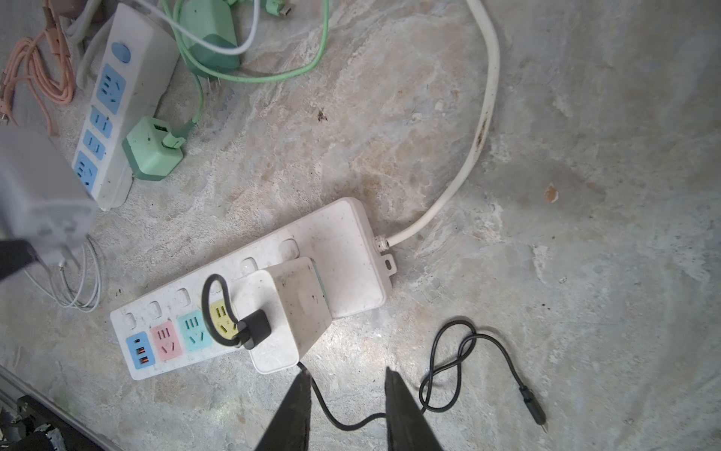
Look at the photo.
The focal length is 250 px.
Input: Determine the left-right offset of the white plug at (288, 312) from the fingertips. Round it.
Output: Left by 4 cm.
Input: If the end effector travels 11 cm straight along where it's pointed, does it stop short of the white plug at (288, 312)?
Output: No.
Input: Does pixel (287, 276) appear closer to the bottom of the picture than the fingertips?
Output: No.
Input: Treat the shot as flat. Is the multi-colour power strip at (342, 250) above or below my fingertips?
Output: Above.
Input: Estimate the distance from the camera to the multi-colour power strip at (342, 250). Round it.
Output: 19 cm.
